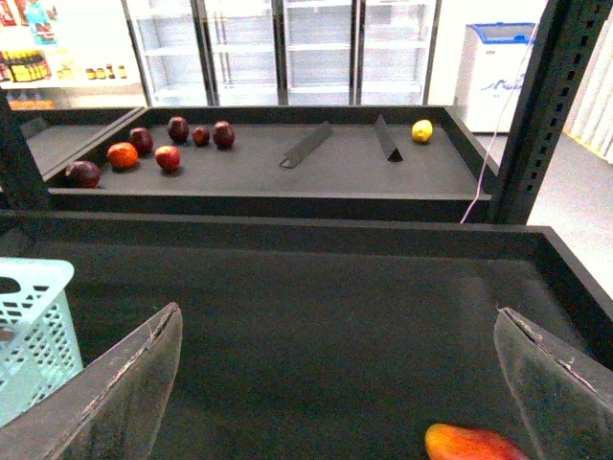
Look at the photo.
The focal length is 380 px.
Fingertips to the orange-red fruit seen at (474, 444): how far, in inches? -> 17.2 in
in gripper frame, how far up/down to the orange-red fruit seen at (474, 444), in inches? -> 13.9 in down
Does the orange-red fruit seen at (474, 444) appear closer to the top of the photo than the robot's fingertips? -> no
